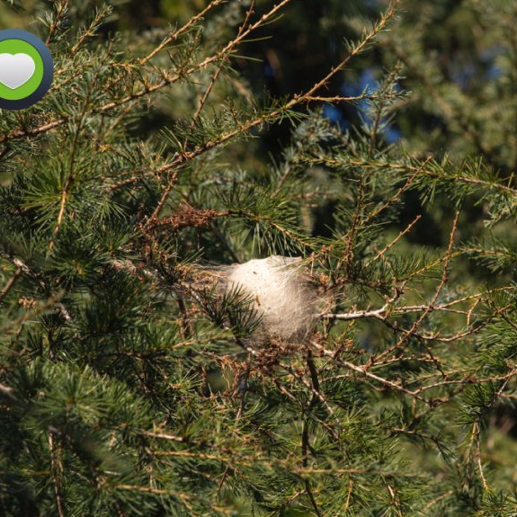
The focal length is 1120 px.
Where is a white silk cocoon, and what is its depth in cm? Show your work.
Position in the image: (279, 294)
Edge pixels: (245, 262), (313, 327)
Size in pixels = √((313 − 245)² + (327 − 262)²) = 94 px
Actual size ≈ 12.0 cm
Depth = focal length × actual size ÷ size in pixels = 1120 × 12.0 ÷ 94 = 143.0 cm
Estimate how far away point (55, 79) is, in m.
1.299
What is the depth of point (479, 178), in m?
1.448
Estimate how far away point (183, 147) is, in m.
1.348
